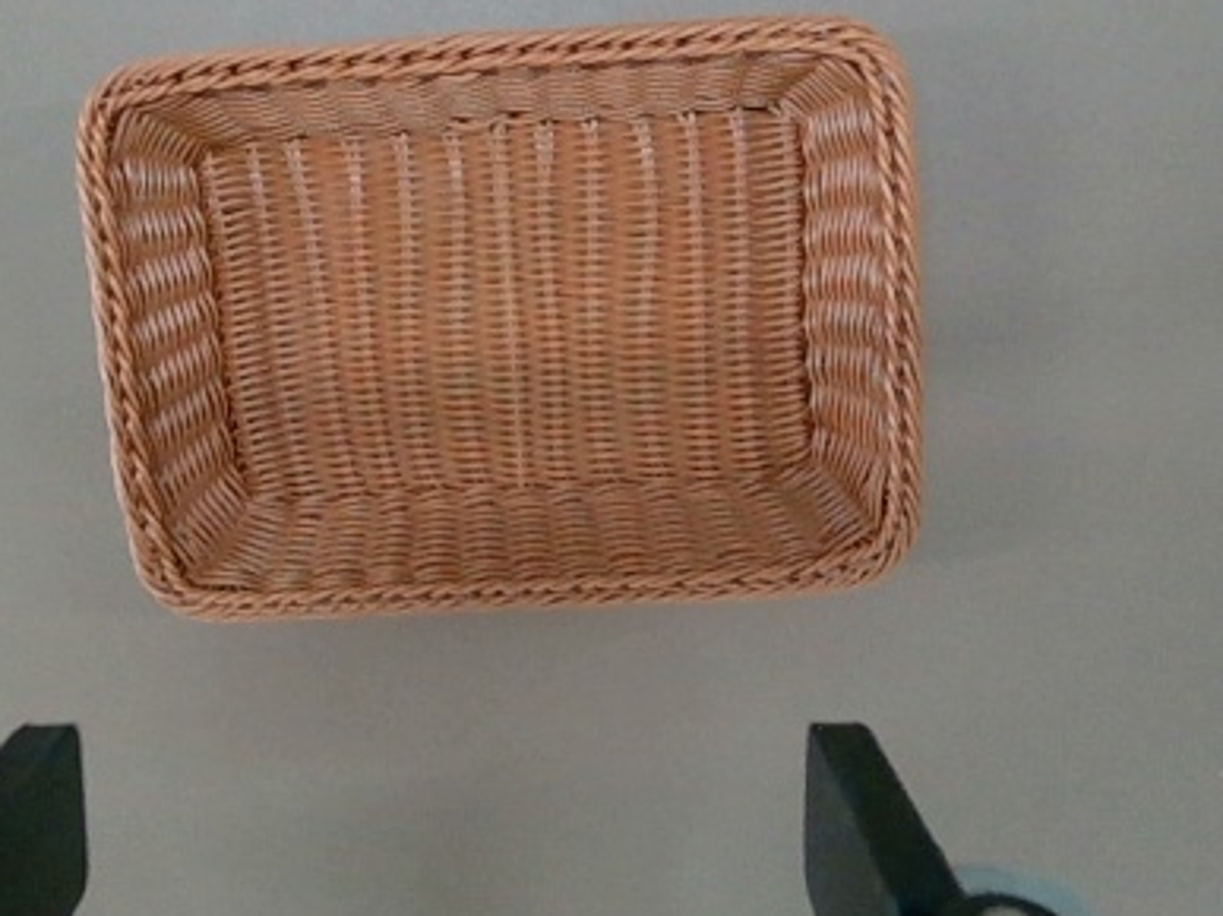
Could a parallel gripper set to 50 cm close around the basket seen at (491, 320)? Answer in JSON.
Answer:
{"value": true}
